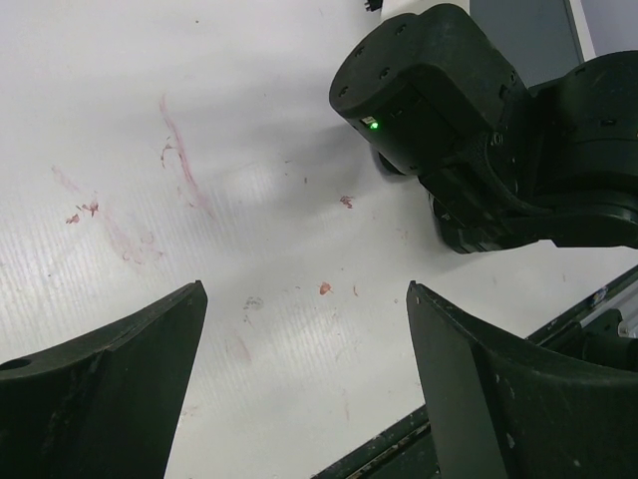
**Question:** Which is nearer in depth, the spot at pixel (180, 166) or the spot at pixel (368, 75)?
**Answer:** The spot at pixel (368, 75) sits closer.

**Question:** Find the depth of the spot at pixel (123, 442). Answer in mm.
**Answer:** Approximately 89 mm.

**Question:** what depth is the spot at pixel (331, 452) at
Answer in mm.
**Answer:** 364 mm from the camera.

**Question:** Estimate depth: the spot at pixel (340, 446). Answer in mm.
**Answer:** Its depth is about 369 mm.

**Question:** Tell me how far it is between the spot at pixel (331, 452) and the spot at pixel (181, 329). Answer in mm.
**Answer:** That's roughly 296 mm.

**Question:** What depth does the camera see the spot at pixel (181, 329) at? Answer in mm.
**Answer:** It's about 126 mm away.

**Question:** depth of the spot at pixel (168, 39)
Answer in mm.
**Answer:** The depth is 335 mm.

**Question:** Judging from the image, how far is the spot at pixel (168, 39) from the spot at pixel (340, 446)? Answer in mm.
**Answer:** Roughly 401 mm.

